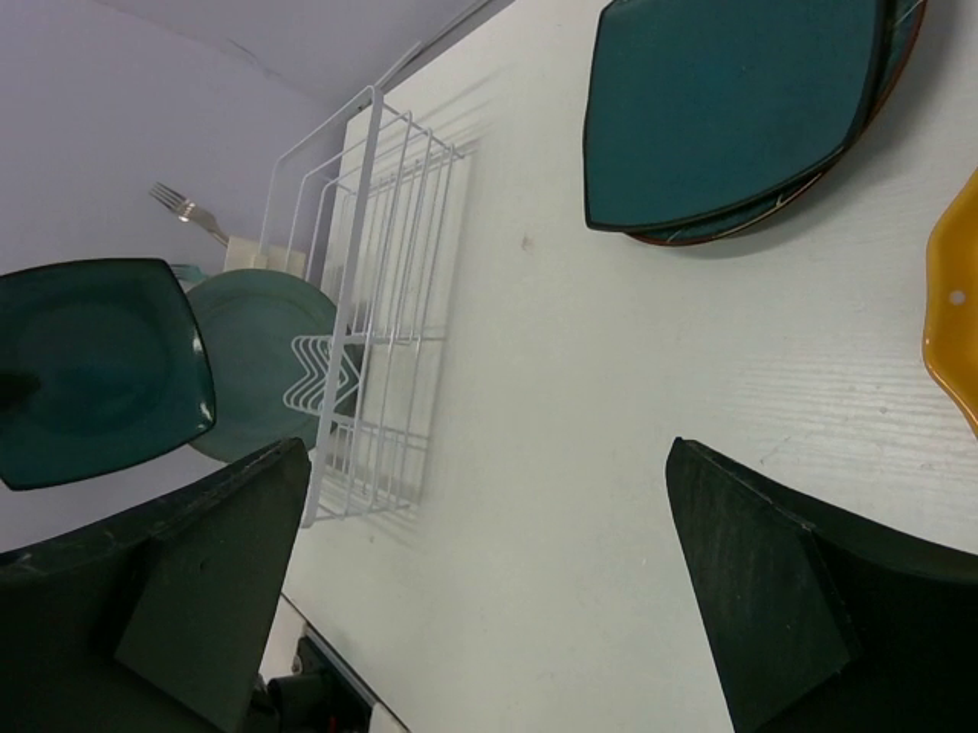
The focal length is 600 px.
Along the tool axis, the yellow plate at pixel x=952, y=251 sits beyond the tool tip by 11 centimeters.
The lateral move that lines the hand up with the yellow plate at pixel x=952, y=251 is 19 centimeters to the right.
